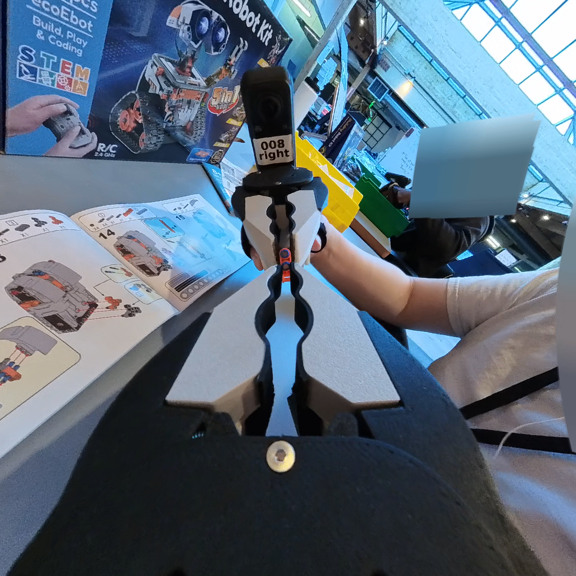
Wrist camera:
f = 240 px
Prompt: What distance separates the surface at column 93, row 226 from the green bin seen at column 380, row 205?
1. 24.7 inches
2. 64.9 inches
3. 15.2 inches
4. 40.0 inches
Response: 4.

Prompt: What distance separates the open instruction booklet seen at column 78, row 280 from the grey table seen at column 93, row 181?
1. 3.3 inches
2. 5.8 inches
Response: 2.

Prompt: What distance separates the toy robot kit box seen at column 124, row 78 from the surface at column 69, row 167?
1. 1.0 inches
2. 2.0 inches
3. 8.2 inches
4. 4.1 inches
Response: 4.

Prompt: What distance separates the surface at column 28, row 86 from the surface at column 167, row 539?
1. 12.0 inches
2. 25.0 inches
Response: 1.

